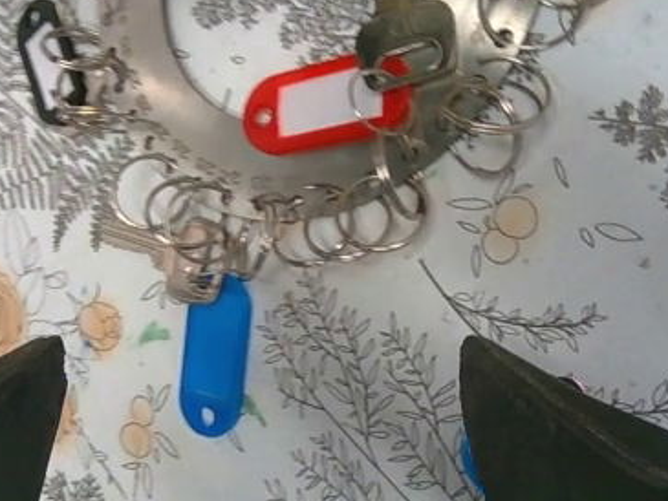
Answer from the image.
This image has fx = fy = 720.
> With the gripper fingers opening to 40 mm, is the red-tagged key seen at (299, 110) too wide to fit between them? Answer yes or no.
no
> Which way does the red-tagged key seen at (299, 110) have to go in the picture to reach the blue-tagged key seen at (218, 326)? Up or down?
down
